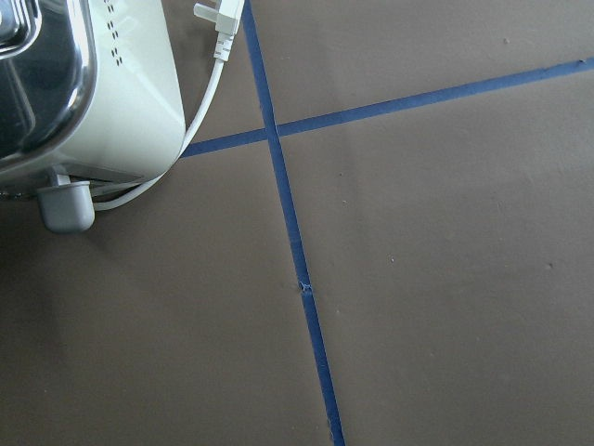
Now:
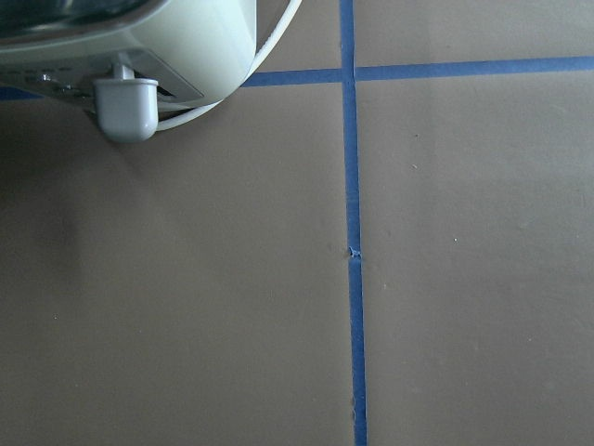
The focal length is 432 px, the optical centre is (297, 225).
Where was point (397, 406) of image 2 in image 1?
[370, 421]
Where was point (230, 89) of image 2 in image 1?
[168, 164]
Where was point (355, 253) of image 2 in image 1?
[305, 286]
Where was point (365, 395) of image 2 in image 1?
[338, 416]
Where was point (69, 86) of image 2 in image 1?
[19, 194]
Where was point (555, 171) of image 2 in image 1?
[468, 185]
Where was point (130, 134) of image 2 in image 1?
[72, 227]
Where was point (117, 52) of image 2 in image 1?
[51, 166]
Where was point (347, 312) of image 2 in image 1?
[308, 342]
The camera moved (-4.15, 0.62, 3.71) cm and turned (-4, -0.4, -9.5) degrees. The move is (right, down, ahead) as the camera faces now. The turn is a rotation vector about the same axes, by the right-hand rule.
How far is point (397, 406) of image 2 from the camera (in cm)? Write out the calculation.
Match in image 1: (370, 421)
Lens distortion: small
Corrected for the turn = (370, 421) rotated by (4, 0.4, 9.5) degrees = (341, 395)
Shift in x = 341 - 397 = -56 px
Pixels from centre = 341 - 297 = 44 px
Depth = (focal length · move right - pixels from centre · move ahead) / shift = (432 · (-4.15) - 44 · 3.71) / (-56) = (-1792.8 - 163.24) / (-56) = -1956.04 / (-56) = 34.9 cm
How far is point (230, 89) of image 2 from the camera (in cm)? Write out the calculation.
Match in image 1: (168, 164)
Lens distortion: small
Corrected for the turn = (168, 164) rotated by (4, 0.4, 9.5) degrees = (184, 113)
Shift in x = 184 - 230 = -46 px
Pixels from centre = 184 - 297 = -113 px
Depth = (focal length · move right - pixels from centre · move ahead) / shift = (432 · (-4.15) - (-113) · 3.71) / (-46) = (-1792.8 - (-419.23)) / (-46) = -1373.57 / (-46) = 29.9 cm
